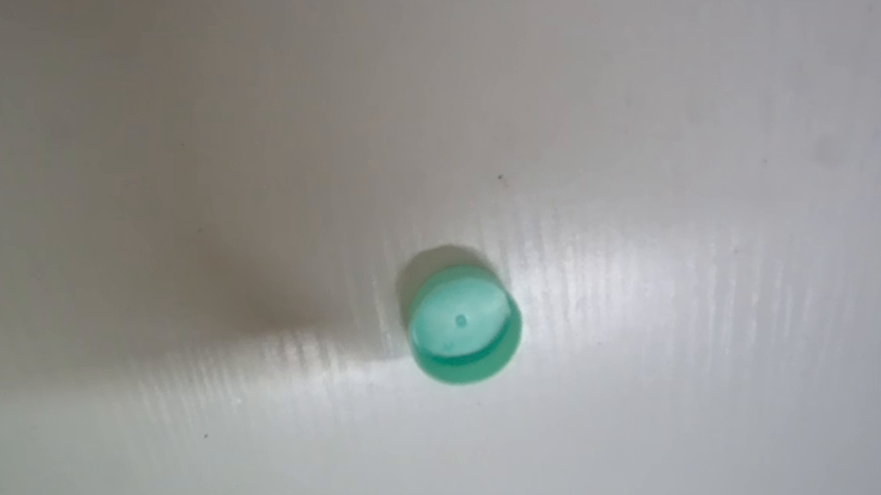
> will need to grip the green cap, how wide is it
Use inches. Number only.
1.0
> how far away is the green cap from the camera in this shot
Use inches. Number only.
4.8
